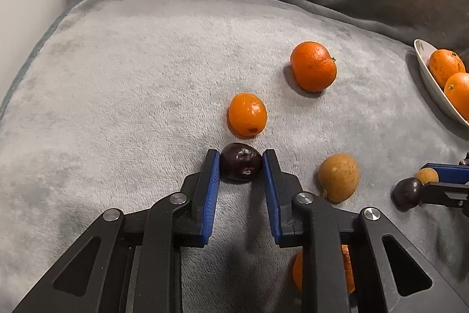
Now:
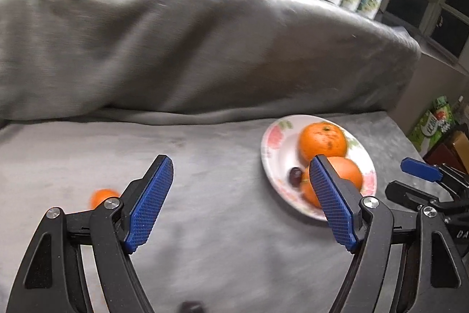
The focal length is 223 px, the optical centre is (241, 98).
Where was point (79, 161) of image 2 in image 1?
[246, 22]
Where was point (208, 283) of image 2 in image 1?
[407, 164]
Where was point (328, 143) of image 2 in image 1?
[457, 64]
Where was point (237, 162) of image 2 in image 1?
[395, 62]
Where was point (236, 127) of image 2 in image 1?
[382, 36]
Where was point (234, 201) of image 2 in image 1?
[403, 92]
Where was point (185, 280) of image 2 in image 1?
[391, 159]
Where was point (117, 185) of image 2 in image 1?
hidden
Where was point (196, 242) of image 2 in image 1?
[390, 120]
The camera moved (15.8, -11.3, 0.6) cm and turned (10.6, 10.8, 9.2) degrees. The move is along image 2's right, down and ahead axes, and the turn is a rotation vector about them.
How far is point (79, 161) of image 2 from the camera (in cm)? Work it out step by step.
Same point in image 1: (246, 22)
Lens distortion: too large to triangulate
Depth: about 21.9 cm
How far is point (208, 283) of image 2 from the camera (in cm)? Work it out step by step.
Same point in image 1: (407, 164)
Lens distortion: too large to triangulate
Depth: about 15.9 cm
